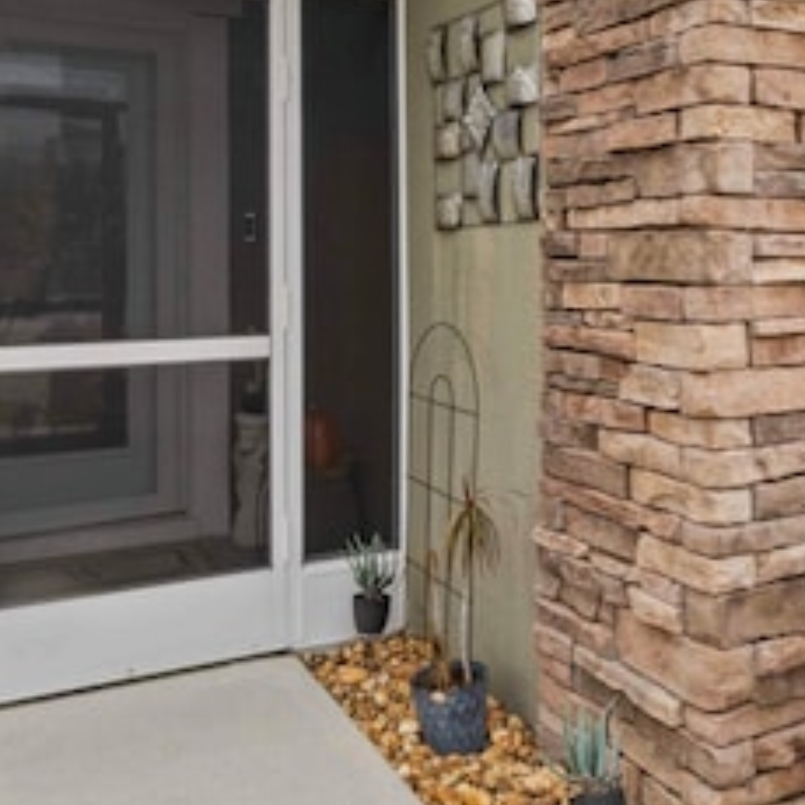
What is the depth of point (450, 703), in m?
3.184
